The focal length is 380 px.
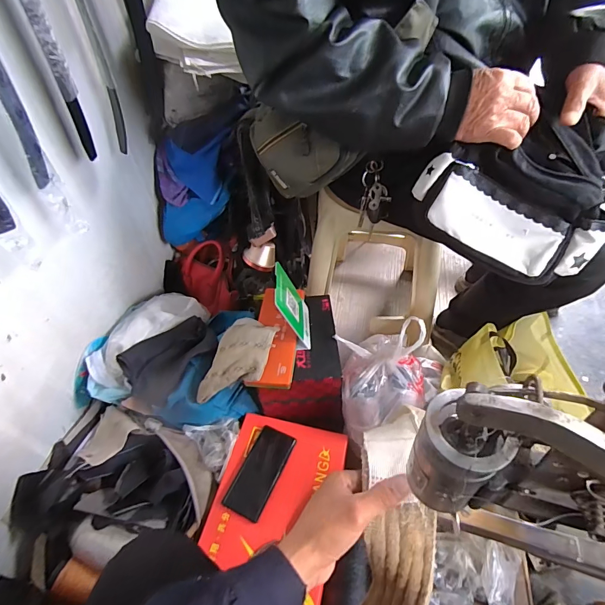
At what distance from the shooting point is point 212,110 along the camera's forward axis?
81.3cm

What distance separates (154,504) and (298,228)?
0.638 metres

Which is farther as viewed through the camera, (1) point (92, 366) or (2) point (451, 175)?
(1) point (92, 366)

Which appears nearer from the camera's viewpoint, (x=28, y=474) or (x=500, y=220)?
(x=500, y=220)

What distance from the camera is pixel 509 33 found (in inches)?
20.26

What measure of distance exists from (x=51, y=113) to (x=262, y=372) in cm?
56.3

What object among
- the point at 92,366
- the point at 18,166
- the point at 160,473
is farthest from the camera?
the point at 92,366

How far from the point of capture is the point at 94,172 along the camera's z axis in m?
0.730

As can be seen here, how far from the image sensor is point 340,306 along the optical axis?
1.088 m

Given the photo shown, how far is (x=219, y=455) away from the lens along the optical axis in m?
0.704

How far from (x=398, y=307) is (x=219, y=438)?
2.062 ft

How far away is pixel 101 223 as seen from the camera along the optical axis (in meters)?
0.771

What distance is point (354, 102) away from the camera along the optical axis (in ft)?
1.489

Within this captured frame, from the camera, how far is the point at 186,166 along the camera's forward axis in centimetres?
84.4

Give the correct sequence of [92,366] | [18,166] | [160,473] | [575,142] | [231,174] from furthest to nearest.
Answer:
[231,174] > [92,366] > [160,473] > [18,166] > [575,142]

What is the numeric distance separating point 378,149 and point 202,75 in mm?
430

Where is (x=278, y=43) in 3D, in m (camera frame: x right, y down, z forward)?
(-0.028, -0.297, 0.431)

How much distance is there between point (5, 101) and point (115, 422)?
540mm

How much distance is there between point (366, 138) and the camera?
505 mm

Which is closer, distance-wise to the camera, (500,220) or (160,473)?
(500,220)

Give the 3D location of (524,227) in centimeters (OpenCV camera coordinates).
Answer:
(31.4, -10.6, 53.1)

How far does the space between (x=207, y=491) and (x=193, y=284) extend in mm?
522

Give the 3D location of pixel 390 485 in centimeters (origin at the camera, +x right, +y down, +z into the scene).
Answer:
(8.5, 17.7, 36.3)
